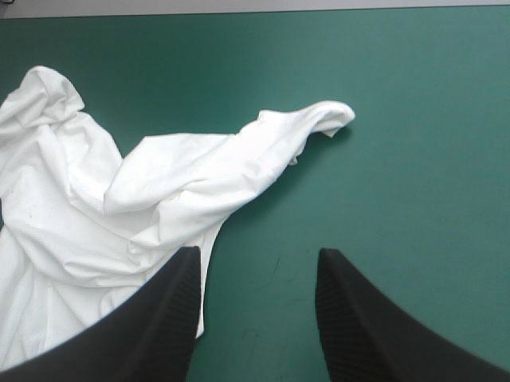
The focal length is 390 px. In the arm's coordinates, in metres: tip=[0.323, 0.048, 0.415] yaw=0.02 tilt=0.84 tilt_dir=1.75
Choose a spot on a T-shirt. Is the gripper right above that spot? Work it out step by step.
T-shirt: pixel (160, 192)
Spot straight below the gripper: (306, 343)
Gap right in the image ≈ -0.155 m
Gap up in the image ≈ 0.153 m
Image right, in the arm's axes = (cos(yaw), sin(yaw)) = (cos(0.02), sin(0.02)) = (1.000, 0.020)
Image up, in the arm's axes = (-sin(yaw), cos(yaw)) = (-0.020, 1.000)
Move = gap right · image right + gap up · image up = -0.155 · (1.000, 0.020) + 0.153 · (-0.020, 1.000) = (-0.158, 0.150) m
Target = tip + move = (0.323, 0.048) + (-0.158, 0.150) = (0.165, 0.198) m
Length of the move = √((-0.158)² + 0.150²) = 0.218 m
Lined up (within 0.02 m)? 0.218 ≥ 0.02, so no
